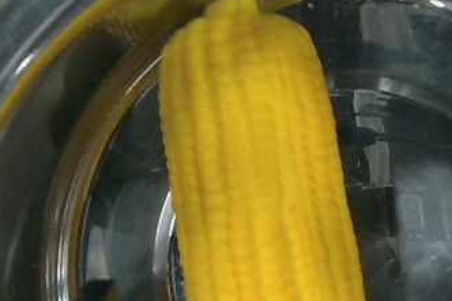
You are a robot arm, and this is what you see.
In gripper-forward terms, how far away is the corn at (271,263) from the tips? 6 mm
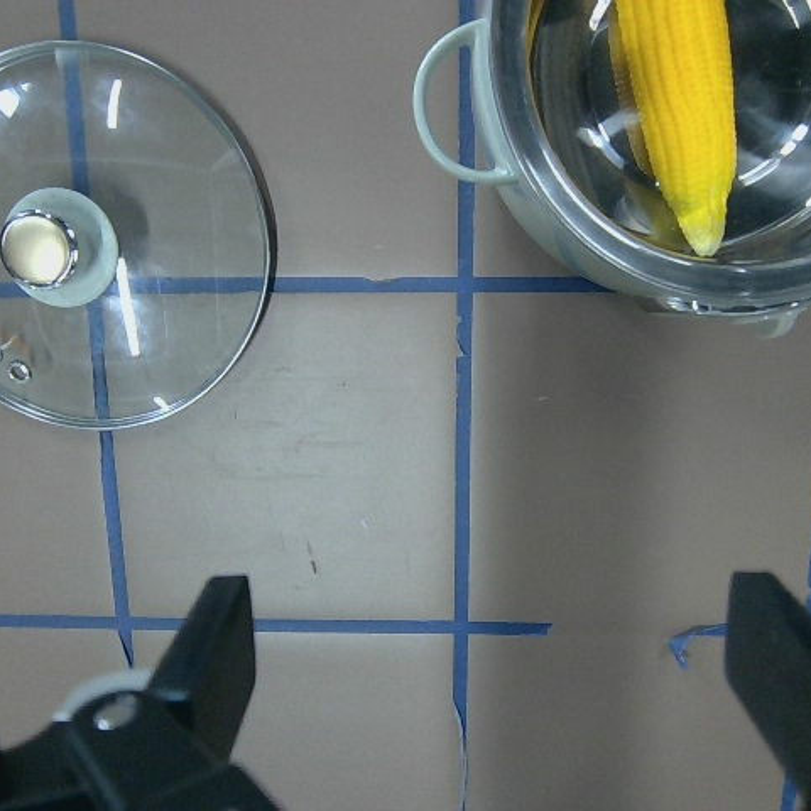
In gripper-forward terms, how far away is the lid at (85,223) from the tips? 311 mm
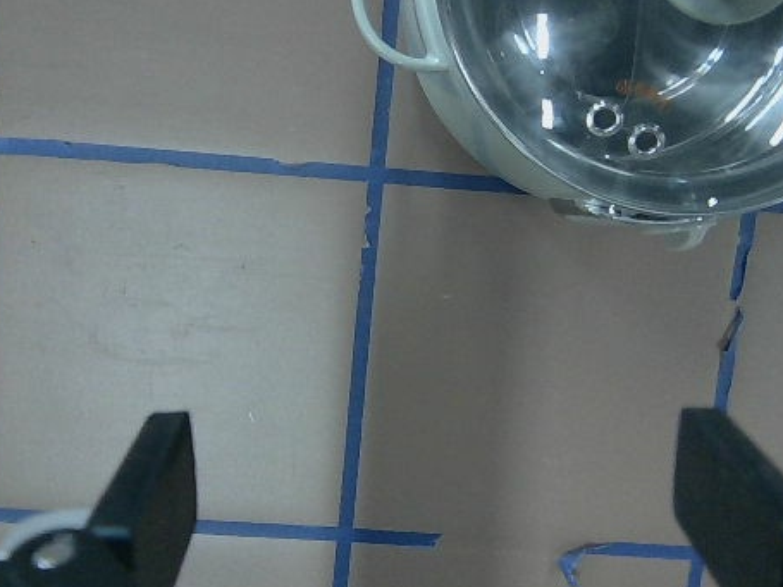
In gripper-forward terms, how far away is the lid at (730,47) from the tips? 310 mm
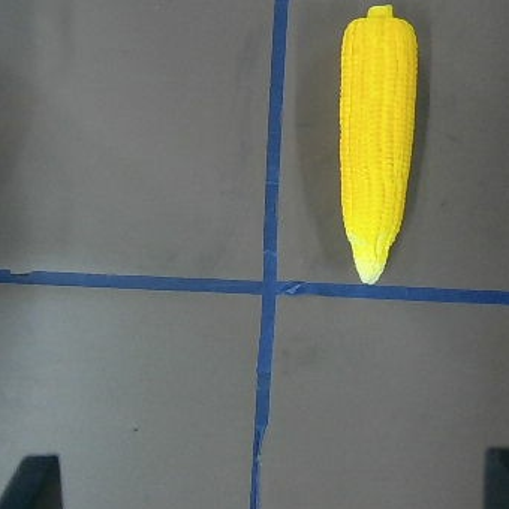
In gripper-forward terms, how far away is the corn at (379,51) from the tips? 318 mm
